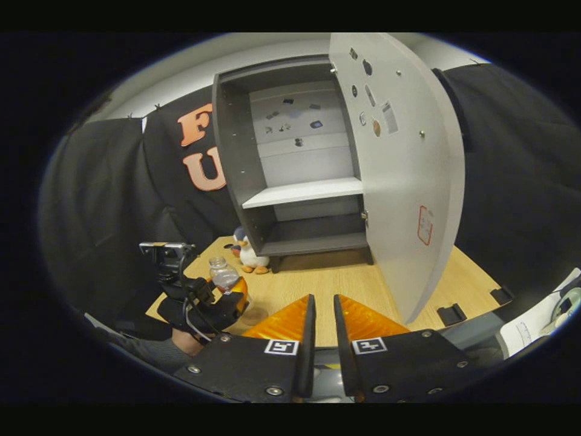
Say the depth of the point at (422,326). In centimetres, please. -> 32.6cm
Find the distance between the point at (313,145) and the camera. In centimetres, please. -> 77.7cm
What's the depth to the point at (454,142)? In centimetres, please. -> 9.4cm
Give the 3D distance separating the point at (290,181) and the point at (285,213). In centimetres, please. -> 19.9cm
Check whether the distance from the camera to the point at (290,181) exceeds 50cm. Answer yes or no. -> Yes
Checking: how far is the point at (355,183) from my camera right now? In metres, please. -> 0.644m
